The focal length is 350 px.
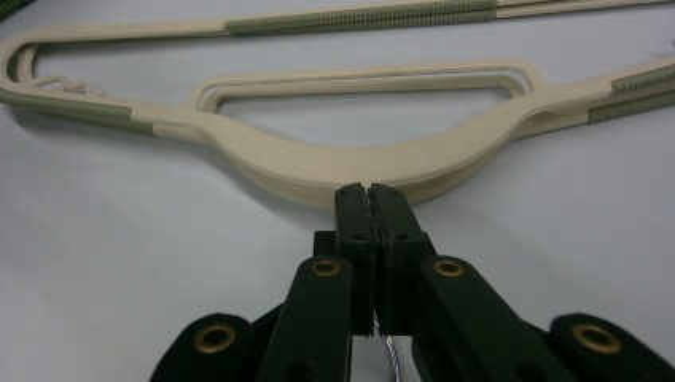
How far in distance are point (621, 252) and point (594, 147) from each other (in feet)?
0.152

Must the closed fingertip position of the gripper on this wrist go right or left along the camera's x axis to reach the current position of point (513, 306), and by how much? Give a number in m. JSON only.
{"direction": "right", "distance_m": 0.052}

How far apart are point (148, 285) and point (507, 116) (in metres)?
0.151

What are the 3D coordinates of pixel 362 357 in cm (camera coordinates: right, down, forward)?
(0.8, 5.5, 11.3)

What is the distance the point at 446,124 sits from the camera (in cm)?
15.8

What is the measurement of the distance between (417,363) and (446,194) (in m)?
0.080

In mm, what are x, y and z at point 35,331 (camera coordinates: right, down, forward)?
(-115, 54, 131)

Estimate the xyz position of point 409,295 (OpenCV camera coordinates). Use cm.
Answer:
(1.6, 2.3, 7.5)

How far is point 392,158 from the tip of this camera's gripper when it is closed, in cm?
2.1

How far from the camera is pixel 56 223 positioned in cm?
15.4

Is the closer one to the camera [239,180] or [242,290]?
[242,290]

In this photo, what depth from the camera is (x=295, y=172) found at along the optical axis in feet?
0.393

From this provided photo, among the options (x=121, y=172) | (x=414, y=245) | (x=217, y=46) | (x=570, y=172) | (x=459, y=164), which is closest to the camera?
(x=414, y=245)

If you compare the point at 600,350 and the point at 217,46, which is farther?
the point at 217,46

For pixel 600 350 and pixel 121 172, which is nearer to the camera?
pixel 600 350

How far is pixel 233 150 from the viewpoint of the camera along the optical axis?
0.438 feet

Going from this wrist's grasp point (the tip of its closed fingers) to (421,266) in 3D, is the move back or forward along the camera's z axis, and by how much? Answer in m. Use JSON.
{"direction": "back", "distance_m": 0.043}

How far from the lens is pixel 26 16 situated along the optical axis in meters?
0.235

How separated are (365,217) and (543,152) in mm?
104

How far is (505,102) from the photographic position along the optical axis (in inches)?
5.25

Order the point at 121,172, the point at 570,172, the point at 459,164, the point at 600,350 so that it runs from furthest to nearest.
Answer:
1. the point at 121,172
2. the point at 570,172
3. the point at 459,164
4. the point at 600,350

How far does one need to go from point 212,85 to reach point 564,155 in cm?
16.9

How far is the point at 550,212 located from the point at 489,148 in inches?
1.61

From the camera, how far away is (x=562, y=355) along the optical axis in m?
0.055

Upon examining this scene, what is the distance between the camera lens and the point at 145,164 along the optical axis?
0.165 meters

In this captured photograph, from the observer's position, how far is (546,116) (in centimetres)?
14.5

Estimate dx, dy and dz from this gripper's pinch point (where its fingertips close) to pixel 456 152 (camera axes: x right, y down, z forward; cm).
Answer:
(3.1, -2.0, 0.4)
